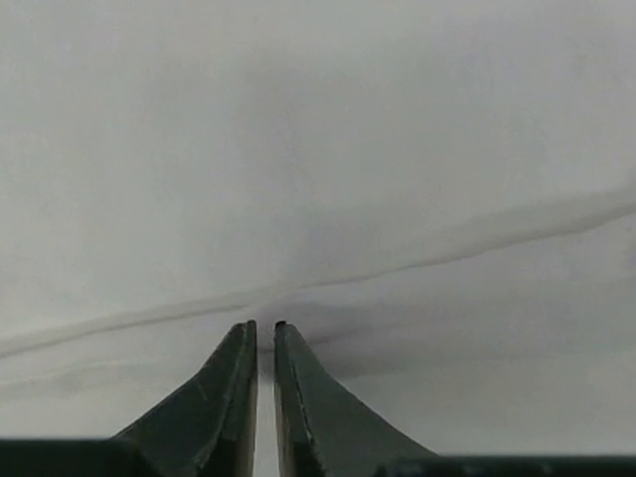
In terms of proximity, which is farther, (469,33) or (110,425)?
(110,425)

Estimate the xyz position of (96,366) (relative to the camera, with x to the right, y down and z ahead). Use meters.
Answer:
(-0.067, 0.038, 0.181)

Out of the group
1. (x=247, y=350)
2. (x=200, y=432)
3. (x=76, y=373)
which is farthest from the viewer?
(x=76, y=373)

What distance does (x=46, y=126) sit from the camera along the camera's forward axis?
0.556 ft

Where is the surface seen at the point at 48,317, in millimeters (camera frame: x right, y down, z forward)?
(-82, 24, 181)

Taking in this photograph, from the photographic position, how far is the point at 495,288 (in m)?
0.157

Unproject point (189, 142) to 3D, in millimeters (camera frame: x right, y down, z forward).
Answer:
(-34, -25, 164)

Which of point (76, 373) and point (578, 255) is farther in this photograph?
point (76, 373)

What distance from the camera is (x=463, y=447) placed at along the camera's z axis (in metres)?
0.166

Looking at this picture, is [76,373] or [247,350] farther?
[76,373]

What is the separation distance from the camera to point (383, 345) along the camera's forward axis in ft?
0.540

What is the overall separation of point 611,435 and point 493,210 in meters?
0.065

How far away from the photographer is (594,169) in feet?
0.488

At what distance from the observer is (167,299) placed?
0.567ft

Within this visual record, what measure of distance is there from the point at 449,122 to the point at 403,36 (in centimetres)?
2.3

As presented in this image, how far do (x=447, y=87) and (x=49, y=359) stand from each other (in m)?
0.138

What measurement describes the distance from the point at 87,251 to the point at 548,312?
4.94 inches

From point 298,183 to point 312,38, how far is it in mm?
36

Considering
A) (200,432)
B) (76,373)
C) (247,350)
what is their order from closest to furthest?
(200,432) → (247,350) → (76,373)

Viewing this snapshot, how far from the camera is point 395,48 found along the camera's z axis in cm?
15.1

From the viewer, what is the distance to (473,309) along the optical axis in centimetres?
15.9

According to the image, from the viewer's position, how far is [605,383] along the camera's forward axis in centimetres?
15.7

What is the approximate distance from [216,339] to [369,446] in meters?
0.102
